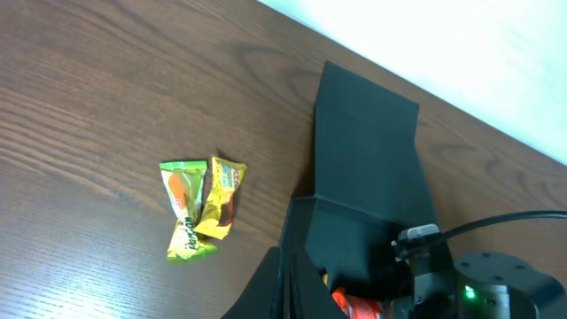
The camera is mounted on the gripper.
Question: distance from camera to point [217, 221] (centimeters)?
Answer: Its depth is about 34 centimeters.

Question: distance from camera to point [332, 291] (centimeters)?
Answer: Its depth is about 42 centimeters.

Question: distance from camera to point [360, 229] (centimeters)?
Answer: Its depth is about 45 centimeters.

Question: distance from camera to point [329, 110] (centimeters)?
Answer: Its depth is about 46 centimeters.

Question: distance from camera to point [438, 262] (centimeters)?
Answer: Its depth is about 32 centimeters.

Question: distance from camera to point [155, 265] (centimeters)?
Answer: Its depth is about 35 centimeters.

